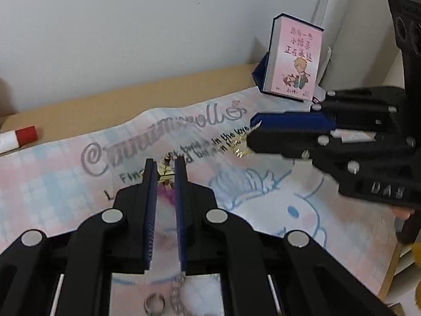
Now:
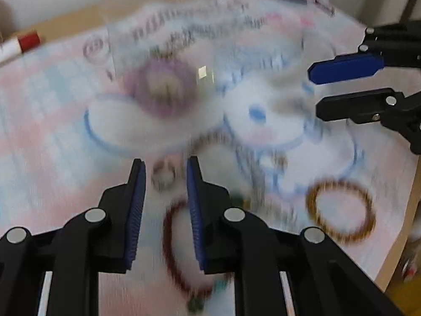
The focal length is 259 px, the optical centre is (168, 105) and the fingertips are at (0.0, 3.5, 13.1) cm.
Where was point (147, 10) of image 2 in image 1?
[146, 116]
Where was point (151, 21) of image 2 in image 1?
[149, 131]
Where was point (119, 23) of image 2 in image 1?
[118, 128]
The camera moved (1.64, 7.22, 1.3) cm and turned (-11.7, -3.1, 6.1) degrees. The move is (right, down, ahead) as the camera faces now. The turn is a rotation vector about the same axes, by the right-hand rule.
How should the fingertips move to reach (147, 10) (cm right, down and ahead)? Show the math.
Match in image 1: (146, 116)
Lens distortion: too large to triangulate
Depth by eye ≈ 32.8 cm
Right of the camera ≈ -2.9 cm
Down from the camera ≈ -12.6 cm
From the fingertips = (right, down, depth) - fingertips = (-2.9, -12.6, 32.8) - (0.0, 3.5, 13.1) = (-2.9, -16.1, 19.7) cm
Between the fingers? no
